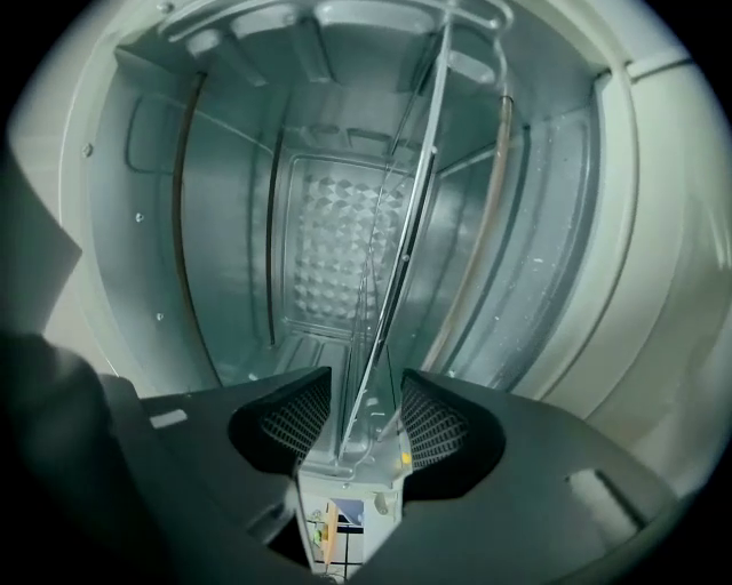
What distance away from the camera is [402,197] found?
229 mm

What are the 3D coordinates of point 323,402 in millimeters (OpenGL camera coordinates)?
(-27, -70, -91)

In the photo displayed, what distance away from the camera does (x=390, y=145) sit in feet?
0.515

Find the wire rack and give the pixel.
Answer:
(400, 251)

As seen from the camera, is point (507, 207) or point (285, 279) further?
point (285, 279)

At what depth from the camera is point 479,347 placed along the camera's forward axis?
0.314 ft

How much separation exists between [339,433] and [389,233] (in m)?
0.273

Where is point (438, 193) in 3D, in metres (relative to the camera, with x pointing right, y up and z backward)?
(0.084, 0.111, -0.181)

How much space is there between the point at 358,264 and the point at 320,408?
214mm

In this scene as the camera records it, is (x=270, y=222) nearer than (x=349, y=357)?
Yes

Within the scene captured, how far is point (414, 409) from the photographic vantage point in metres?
0.081

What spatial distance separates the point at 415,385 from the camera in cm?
8.1

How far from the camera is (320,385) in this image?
0.291 feet

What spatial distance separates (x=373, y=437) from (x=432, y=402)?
0.526 feet

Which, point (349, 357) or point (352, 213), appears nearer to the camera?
point (352, 213)

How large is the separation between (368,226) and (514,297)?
0.695 feet

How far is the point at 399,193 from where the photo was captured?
227mm

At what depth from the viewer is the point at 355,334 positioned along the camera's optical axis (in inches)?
12.63
